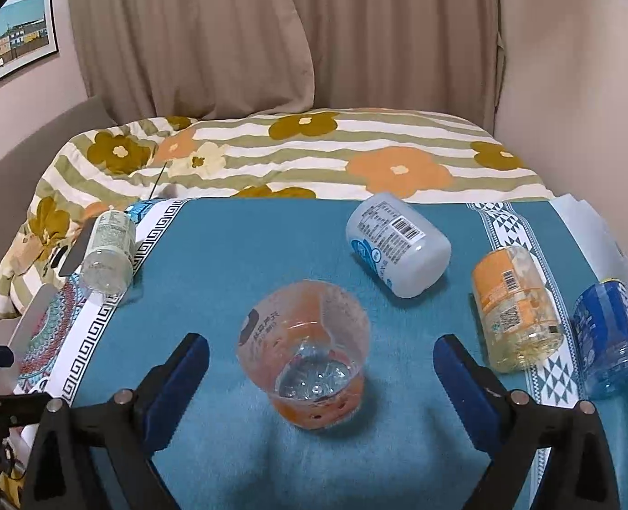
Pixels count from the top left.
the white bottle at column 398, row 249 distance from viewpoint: 196 millimeters.
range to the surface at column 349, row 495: 124 millimeters.
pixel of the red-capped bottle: Not in view.
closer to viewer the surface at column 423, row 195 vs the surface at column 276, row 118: The surface at column 423, row 195.
